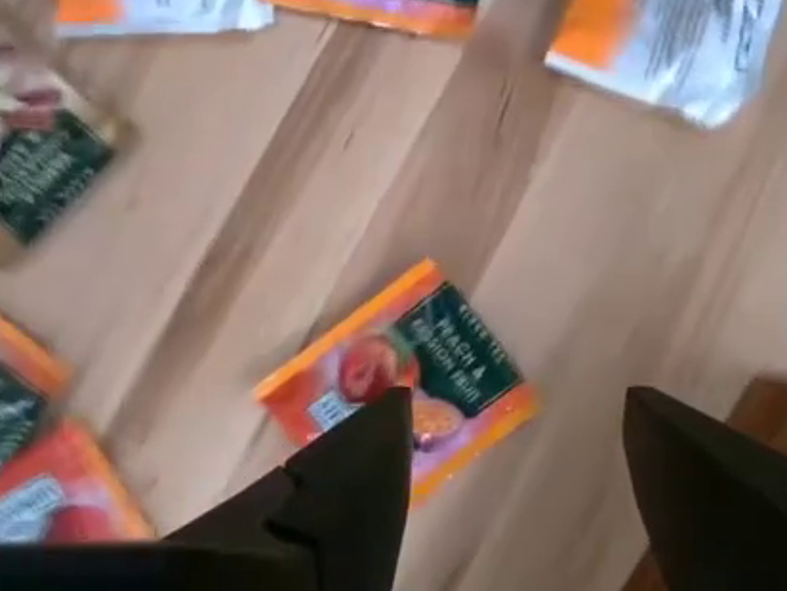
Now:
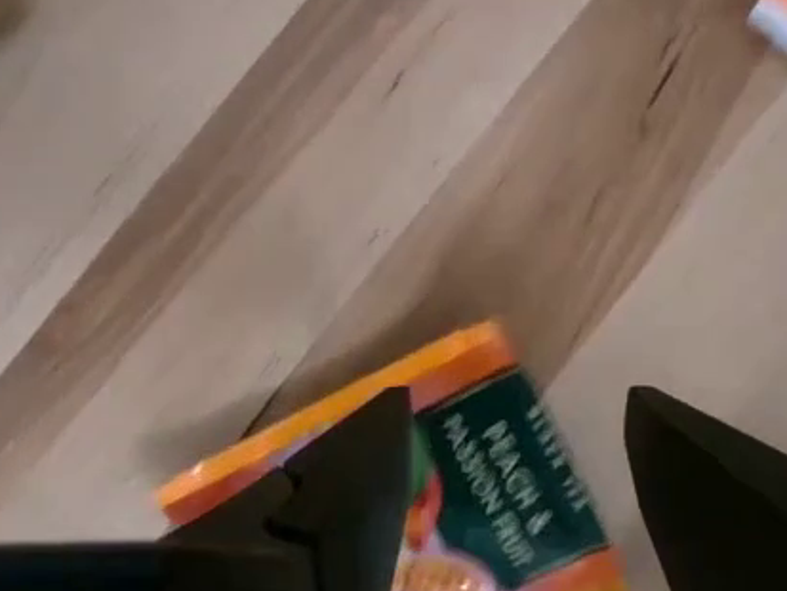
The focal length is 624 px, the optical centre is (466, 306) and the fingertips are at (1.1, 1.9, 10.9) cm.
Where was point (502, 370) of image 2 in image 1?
[440, 287]
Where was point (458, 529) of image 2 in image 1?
[432, 383]
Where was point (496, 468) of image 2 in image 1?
[447, 343]
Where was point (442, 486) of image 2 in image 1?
[418, 360]
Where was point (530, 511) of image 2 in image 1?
[472, 367]
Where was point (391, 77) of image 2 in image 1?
[345, 138]
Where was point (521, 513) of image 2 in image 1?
[467, 369]
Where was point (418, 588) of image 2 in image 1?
[417, 421]
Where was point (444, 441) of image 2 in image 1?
[415, 332]
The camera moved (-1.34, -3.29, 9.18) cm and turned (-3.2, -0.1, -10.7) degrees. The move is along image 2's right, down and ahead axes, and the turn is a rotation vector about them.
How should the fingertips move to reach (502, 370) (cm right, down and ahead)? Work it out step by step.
Match in image 1: (440, 287)
Lens distortion: small
Without the rotation = (440, 287) rotated by (3.2, 0.1, 10.7) degrees = (448, 248)
Shift in y = 248 - 370 = -122 px
Pixels from centre = 248 - 306 = -58 px
Depth = (focal length * move down - pixels from centre * move ahead) / shift = (624 * (-3.29) - (-58) * 9.18) / (-122) = (-2052.96 - (-532.44)) / (-122) = -1520.52 / (-122) = 12.5 cm
Right of the camera = (x - centre x) * depth / focal length = (502 - 466) * 12.5 / 624 = 0.7 cm
Down from the camera = (y - centre y) * depth / focal length = (370 - 306) * 12.5 / 624 = 1.3 cm
Offset = (right, down, depth) - fingertips = (0.7, 1.3, 12.5) - (1.1, 1.9, 10.9) = (-0.4, -0.6, 1.6) cm
If I closed now, would that point be between the fingertips? no
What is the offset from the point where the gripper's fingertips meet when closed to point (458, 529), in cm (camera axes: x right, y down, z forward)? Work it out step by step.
Match in image 1: (432, 383)
Lens distortion: small
Without the rotation = (432, 383) rotated by (3.2, 0.1, 10.7) degrees = (423, 341)
Shift in y = 341 - 529 = -188 px
Pixels from centre = 341 - 306 = 35 px
Depth = (focal length * move down - pixels from centre * move ahead) / shift = (624 * (-3.29) - 35 * 9.18) / (-188) = (-2052.96 - 321.3) / (-188) = -2374.26 / (-188) = 12.6 cm
Right of the camera = (x - centre x) * depth / focal length = (458 - 466) * 12.6 / 624 = -0.2 cm
Down from the camera = (y - centre y) * depth / focal length = (529 - 306) * 12.6 / 624 = 4.5 cm
Offset = (right, down, depth) - fingertips = (-0.2, 4.5, 12.6) - (1.1, 1.9, 10.9) = (-1.3, 2.6, 1.7) cm
If I closed now, would that point be between the fingertips? no
